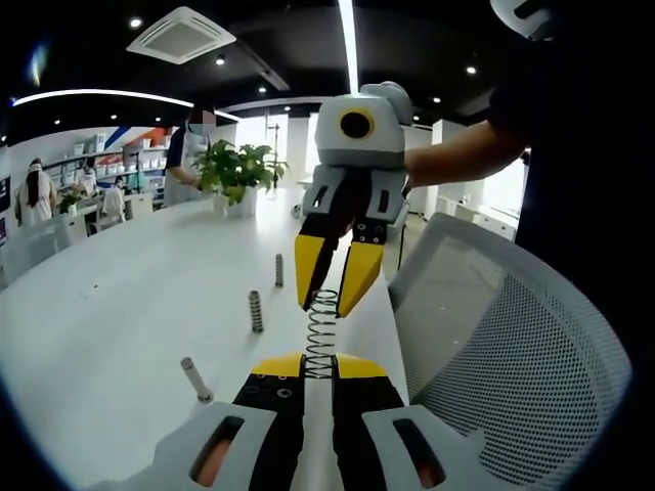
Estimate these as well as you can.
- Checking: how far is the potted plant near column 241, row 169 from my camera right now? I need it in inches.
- I'd say 29.9 in.
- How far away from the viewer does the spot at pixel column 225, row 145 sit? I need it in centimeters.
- It's 75.0 cm away.
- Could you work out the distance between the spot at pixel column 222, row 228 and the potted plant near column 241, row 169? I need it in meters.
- Somewhere around 0.259 m.
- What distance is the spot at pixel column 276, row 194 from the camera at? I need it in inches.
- Close to 61.8 in.
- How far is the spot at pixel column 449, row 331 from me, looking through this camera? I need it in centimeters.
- The spot at pixel column 449, row 331 sits about 22.5 cm away.
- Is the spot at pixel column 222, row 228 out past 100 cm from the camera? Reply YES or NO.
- NO.
